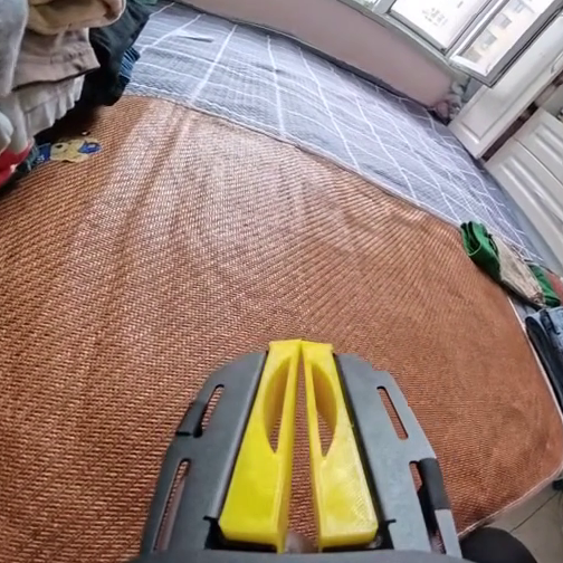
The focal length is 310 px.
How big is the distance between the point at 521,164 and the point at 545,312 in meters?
2.13

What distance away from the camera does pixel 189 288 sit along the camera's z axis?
487 mm

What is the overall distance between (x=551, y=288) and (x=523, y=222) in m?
1.20

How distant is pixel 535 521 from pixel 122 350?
10.290 feet

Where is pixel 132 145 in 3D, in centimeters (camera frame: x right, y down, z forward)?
(-33.5, -31.8, 65.3)

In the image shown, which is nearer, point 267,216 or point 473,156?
point 267,216

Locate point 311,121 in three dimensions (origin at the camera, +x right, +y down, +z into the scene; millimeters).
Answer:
(119, -709, 1314)

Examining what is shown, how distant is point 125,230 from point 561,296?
6.529ft

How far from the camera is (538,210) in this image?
2.12m

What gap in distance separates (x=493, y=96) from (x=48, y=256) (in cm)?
388.3

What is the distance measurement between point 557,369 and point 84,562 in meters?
1.49

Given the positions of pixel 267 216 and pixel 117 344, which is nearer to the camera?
pixel 117 344

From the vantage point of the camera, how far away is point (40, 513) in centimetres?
21.5

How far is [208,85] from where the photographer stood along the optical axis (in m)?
1.09

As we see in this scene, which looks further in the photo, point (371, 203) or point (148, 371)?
point (371, 203)

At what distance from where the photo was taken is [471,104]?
9.561 ft

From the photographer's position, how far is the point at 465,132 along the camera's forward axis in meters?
2.96

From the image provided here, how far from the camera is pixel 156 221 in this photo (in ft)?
1.78

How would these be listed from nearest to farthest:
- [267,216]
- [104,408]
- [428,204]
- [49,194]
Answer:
1. [104,408]
2. [49,194]
3. [267,216]
4. [428,204]

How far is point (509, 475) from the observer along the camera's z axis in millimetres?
545

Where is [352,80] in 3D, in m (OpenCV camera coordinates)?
(0.632, -1.954, 2.713)

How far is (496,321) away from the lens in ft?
3.18

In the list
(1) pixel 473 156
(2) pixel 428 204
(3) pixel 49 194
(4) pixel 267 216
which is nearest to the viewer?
(3) pixel 49 194
